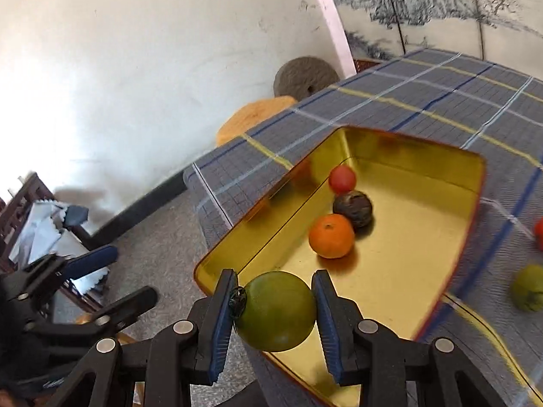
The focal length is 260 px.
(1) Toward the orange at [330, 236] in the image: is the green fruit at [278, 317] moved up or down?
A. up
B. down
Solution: A
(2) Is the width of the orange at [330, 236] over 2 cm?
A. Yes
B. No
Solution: A
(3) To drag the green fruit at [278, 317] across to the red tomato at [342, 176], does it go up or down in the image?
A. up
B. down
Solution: A
